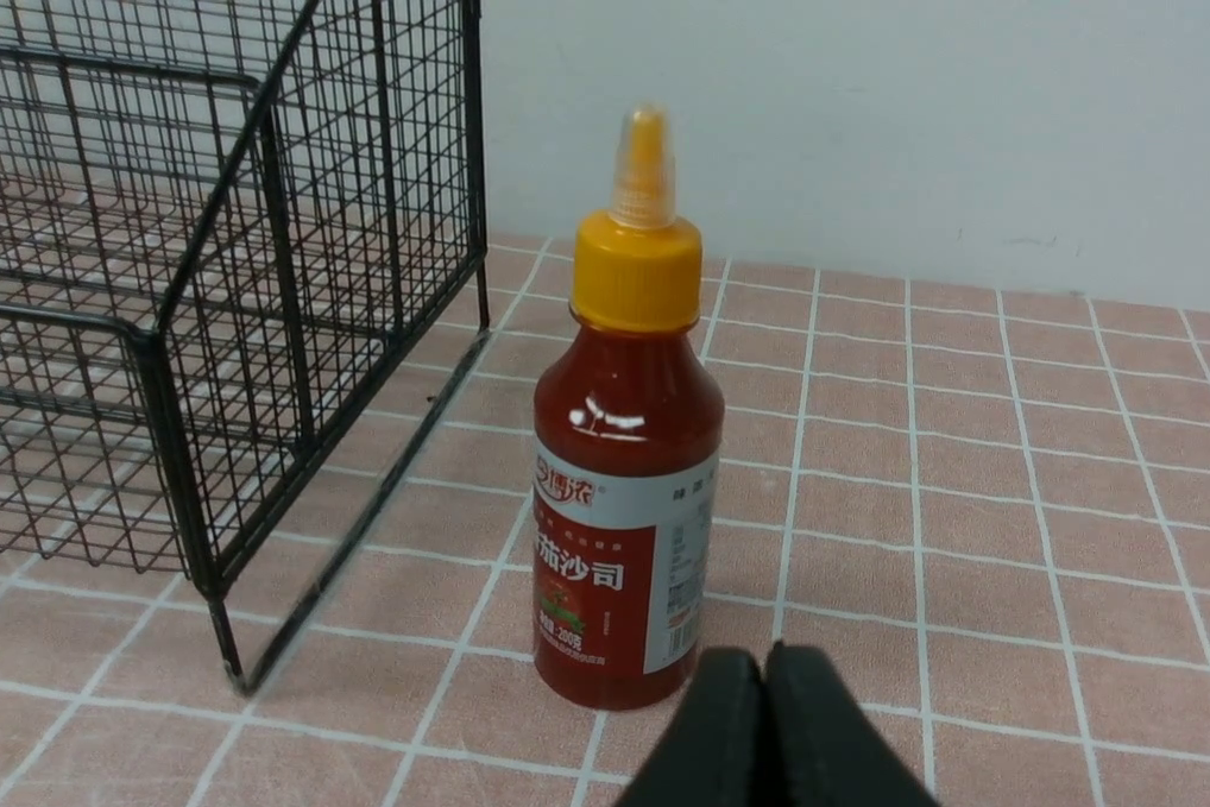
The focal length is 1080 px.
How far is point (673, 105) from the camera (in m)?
0.562
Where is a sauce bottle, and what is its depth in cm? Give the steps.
Pixel: (625, 474)
Endpoints: (534, 408), (724, 411)
Apparent span = √((724 − 534)² + (411 − 408)²) = 190 px
True span ≈ 5.0 cm
Depth = focal length × true span ÷ apparent span = 1080 × 5.0 ÷ 190 = 28.4 cm
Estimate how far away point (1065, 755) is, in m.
0.328
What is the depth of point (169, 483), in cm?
27.5
